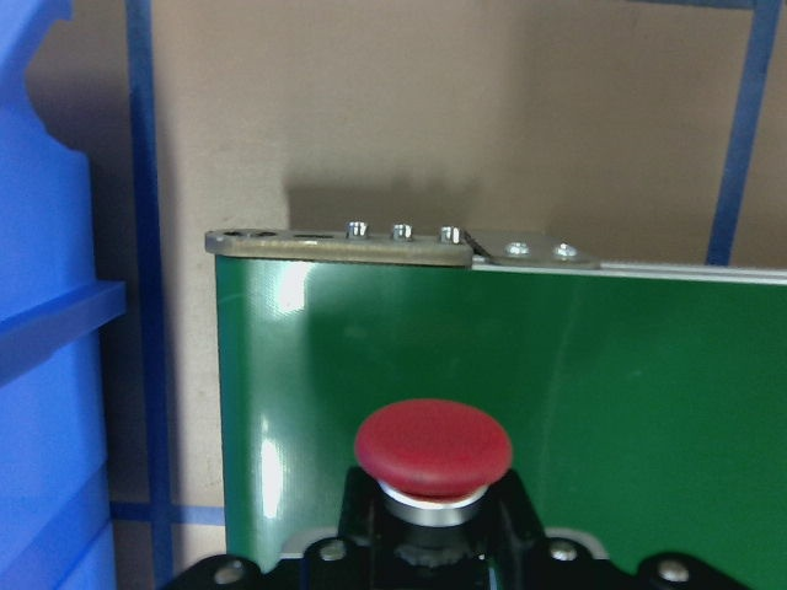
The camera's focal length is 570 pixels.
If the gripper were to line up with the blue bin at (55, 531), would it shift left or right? Left.
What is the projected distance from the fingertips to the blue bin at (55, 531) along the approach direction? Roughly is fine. 6 cm.
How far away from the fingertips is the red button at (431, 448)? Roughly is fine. 3 cm.
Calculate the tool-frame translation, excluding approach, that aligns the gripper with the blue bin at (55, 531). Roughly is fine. Left: 15 cm and down: 4 cm.
